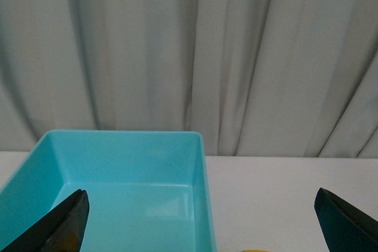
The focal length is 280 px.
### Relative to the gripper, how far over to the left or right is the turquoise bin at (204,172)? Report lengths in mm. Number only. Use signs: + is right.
+31

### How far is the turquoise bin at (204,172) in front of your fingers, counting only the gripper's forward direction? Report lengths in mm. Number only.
201

